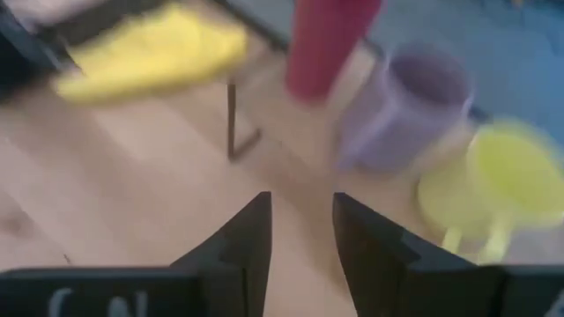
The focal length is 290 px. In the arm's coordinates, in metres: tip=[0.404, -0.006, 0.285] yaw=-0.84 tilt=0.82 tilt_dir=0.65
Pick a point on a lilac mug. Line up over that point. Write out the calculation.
Lilac mug: at (401, 111)
Going straight down, the gripper lands at: (270, 272)
Error right in the picture ≈ 0.087 m
Error up in the picture ≈ 0.098 m
Picture right, in the arm's axes = (cos(yaw), sin(yaw)) = (cos(-0.84), sin(-0.84)) = (0.667, -0.745)
Picture up, in the arm's axes = (-sin(yaw), cos(yaw)) = (0.745, 0.667)
Move = error right × picture right + error up × picture up = 0.087 × (0.667, -0.745) + 0.098 × (0.745, 0.667) = (0.131, 0.001) m
New position = tip + move = (0.404, -0.006) + (0.131, 0.001) = (0.535, -0.005) m
Length of the move = √(0.131² + 0.001²) = 0.131 m
Lined up before the move (within 0.02 m)? 0.131 ≥ 0.02, so no
